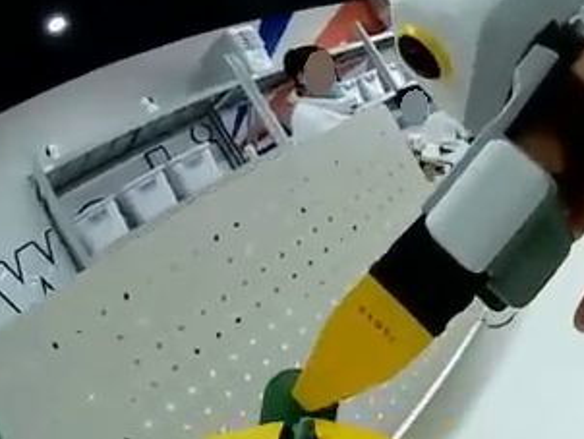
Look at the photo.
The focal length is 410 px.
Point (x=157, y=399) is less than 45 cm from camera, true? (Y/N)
Y
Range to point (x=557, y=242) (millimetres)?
96 mm from the camera.
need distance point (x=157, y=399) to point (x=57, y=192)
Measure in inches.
Around 96.9 in.
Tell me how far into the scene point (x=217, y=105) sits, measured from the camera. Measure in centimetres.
I'd estimate 298.1 cm.
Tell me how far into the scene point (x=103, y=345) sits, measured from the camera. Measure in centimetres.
Point (x=103, y=345) sits about 30.8 cm away.
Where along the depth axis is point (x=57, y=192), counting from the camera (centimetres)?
About 232.2 cm.
